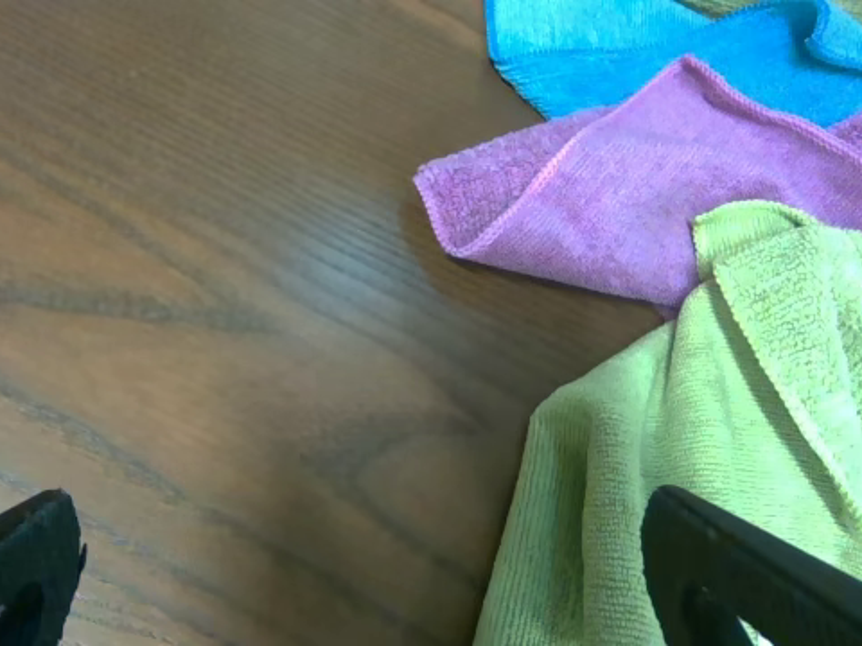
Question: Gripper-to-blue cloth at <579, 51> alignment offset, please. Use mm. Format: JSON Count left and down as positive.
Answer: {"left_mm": -114, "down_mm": -74}

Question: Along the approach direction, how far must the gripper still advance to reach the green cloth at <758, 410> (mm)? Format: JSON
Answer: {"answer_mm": 91}

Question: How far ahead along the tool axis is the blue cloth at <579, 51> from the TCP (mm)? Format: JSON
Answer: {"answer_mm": 255}

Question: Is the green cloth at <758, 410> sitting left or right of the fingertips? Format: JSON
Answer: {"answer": "right"}

